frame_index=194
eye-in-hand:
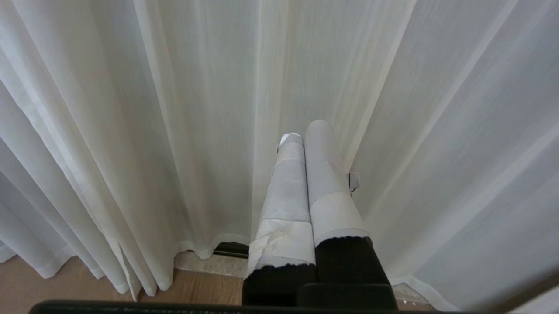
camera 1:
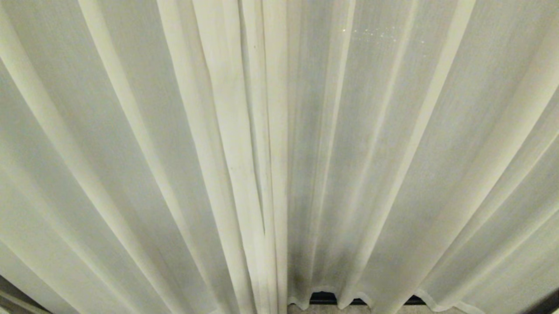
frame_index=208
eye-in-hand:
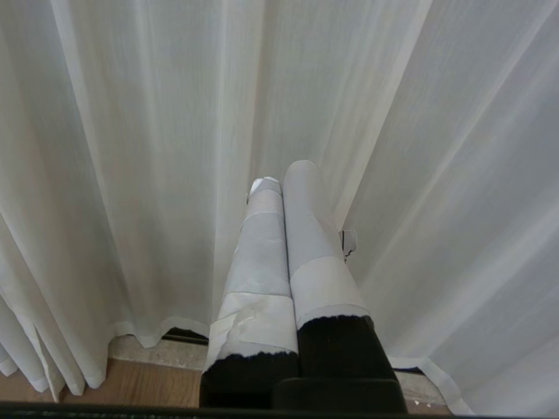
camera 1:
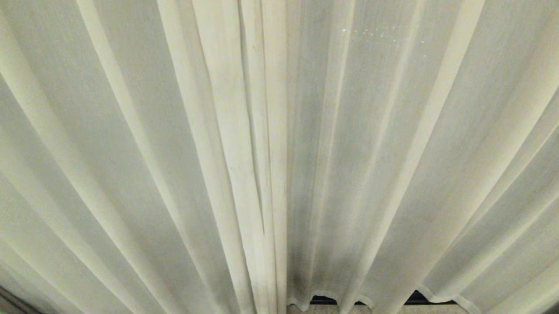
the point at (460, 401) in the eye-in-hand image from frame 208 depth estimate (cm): 106.5
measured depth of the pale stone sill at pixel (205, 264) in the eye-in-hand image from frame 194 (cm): 112.1
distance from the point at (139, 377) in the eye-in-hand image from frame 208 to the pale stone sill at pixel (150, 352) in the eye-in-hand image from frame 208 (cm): 7.4
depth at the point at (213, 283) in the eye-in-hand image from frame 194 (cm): 108.3
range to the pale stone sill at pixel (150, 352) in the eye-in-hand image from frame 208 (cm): 109.5
